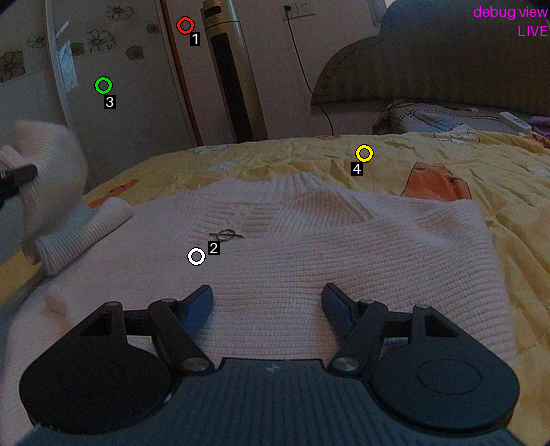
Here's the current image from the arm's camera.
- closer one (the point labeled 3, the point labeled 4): point labeled 4
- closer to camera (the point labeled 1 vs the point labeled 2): point labeled 2
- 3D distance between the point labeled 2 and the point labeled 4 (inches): 11.8
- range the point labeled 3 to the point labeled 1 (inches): 25.4
